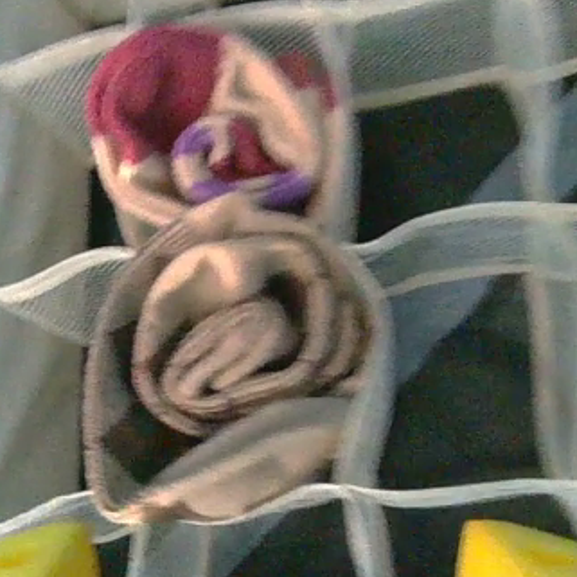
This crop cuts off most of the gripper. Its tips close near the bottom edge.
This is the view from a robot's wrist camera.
Sideways adjustment for the tan sock at (238, 353)? Left 1.0 cm.
left or right of the jaws: the red-and-beige sock at (202, 101) Left.
Would a 20 cm advance of the TCP along its approach vector fall short of the tan sock at (238, 353)? No.
How much up or down, in gripper terms, separates the jaws' aim from the red-and-beige sock at (202, 101)? Up 2.9 cm.
